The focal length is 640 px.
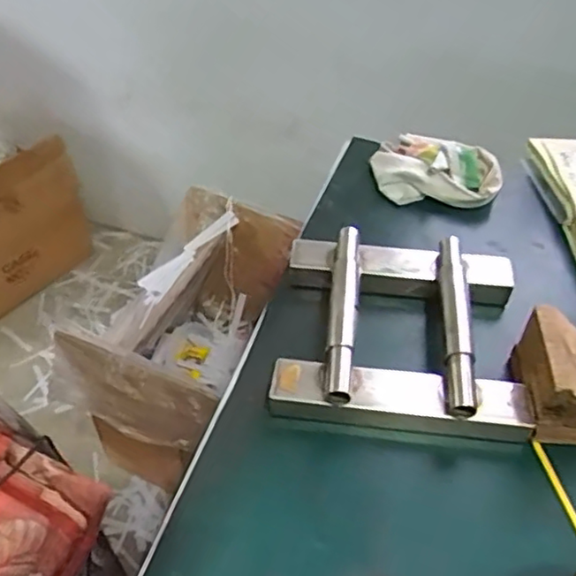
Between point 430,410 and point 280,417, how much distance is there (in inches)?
4.49

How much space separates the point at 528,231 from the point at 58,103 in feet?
3.851

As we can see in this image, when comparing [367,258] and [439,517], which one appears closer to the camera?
[439,517]

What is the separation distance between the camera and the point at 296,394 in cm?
48.1

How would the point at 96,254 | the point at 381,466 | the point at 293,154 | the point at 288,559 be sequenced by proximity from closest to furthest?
the point at 288,559 < the point at 381,466 < the point at 293,154 < the point at 96,254

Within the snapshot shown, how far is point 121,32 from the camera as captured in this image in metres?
1.405

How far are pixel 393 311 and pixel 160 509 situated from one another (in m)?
0.791

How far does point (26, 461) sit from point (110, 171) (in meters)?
0.959

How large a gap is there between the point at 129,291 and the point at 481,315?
3.524 feet

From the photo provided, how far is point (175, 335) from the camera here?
1.231 metres

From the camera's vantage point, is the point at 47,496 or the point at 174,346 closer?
the point at 47,496

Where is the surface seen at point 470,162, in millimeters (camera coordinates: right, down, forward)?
(188, -130, 657)

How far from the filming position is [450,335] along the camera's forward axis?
0.500 meters

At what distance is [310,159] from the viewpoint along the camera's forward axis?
138.9 cm

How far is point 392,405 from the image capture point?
47.2 cm

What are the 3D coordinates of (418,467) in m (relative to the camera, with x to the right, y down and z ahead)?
(0.096, 0.133, 0.470)

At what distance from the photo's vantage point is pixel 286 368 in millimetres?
493

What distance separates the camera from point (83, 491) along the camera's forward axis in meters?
0.667

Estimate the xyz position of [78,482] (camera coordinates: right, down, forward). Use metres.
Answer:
(-0.222, 0.206, 0.670)

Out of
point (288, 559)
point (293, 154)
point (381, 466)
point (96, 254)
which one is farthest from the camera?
point (96, 254)

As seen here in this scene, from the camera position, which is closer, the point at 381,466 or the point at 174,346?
the point at 381,466

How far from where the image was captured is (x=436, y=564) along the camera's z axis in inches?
16.59

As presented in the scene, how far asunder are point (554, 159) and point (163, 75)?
1.008 m
